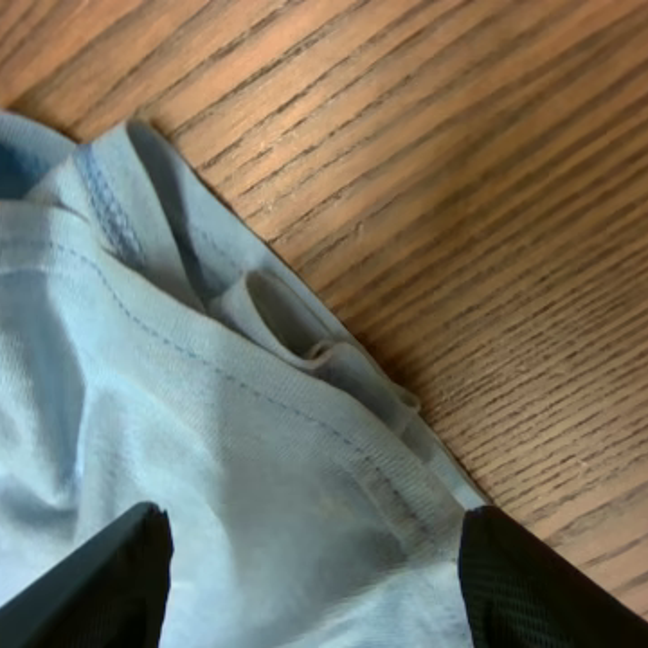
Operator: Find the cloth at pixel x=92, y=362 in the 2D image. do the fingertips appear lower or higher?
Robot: lower
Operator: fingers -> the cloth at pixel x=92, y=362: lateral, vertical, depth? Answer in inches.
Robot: 2.1 to the left / 0.2 up / 2.0 forward
